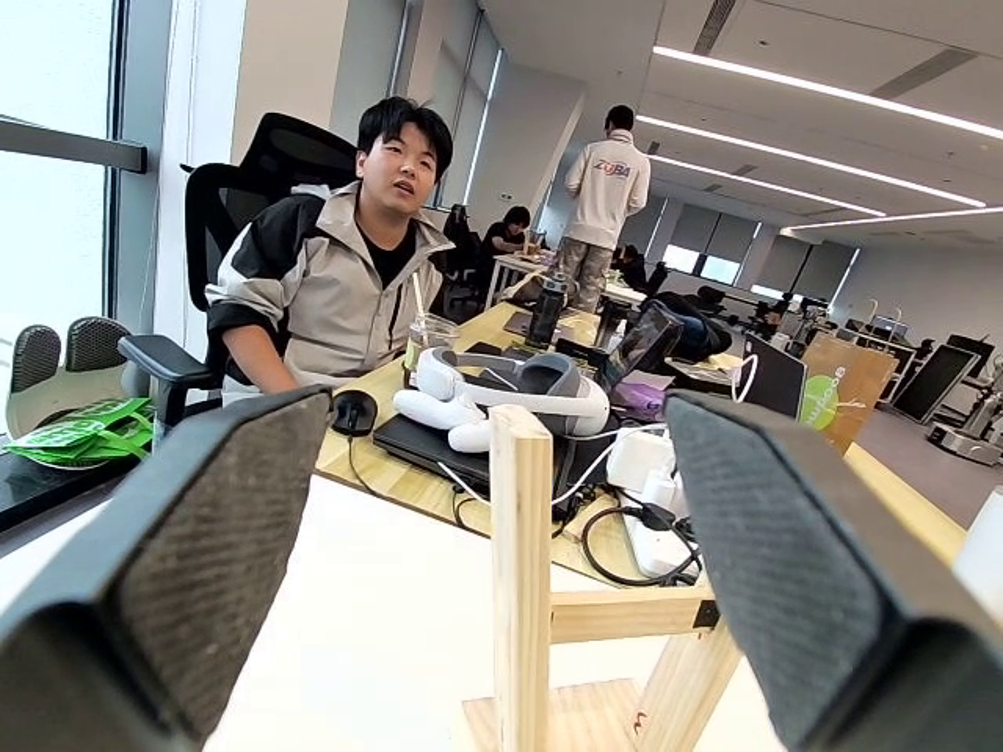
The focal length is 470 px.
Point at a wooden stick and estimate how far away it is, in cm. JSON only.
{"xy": [583, 618], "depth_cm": 23.5}
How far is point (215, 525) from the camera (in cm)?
6.3
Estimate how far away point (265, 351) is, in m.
0.94
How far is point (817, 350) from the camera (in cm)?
124.8
